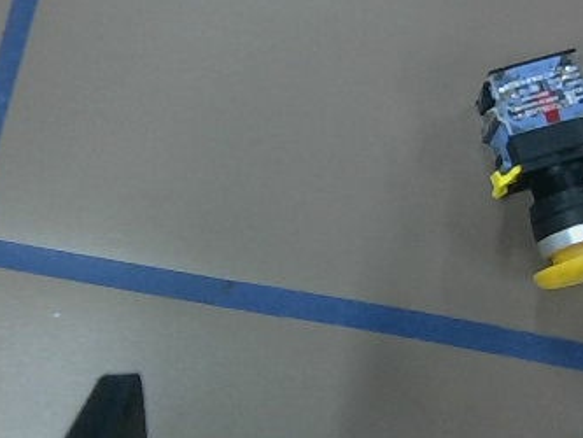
1. For this image, determine the depth of the spot at pixel (238, 102). Use a full sentence.
The distance between the camera and the spot at pixel (238, 102) comes out to 307 mm.
2. Based on this photo, what's the distance between the spot at pixel (266, 375) and the spot at pixel (69, 382)? Reply in plain English.
Straight-line distance, the spot at pixel (266, 375) to the spot at pixel (69, 382): 68 mm.
3. At what distance from the camera does the spot at pixel (491, 121) appear? Use a full sentence.
The distance between the lens and the spot at pixel (491, 121) is 283 mm.
4. Roughly how far is the spot at pixel (238, 102) from the spot at pixel (249, 70) in the actual scene? Use a full sentence.
The straight-line distance between the spot at pixel (238, 102) and the spot at pixel (249, 70) is 13 mm.
5. Depth estimate for the spot at pixel (249, 70), please. Use a full sentence.
The camera sees the spot at pixel (249, 70) at a depth of 309 mm.
6. What's the z-distance of the spot at pixel (7, 333) from the camera? Use a full sentence.
The photo places the spot at pixel (7, 333) at a depth of 293 mm.
7. distance camera the spot at pixel (400, 77)
Use a full sentence.
The range from the camera to the spot at pixel (400, 77) is 307 mm.
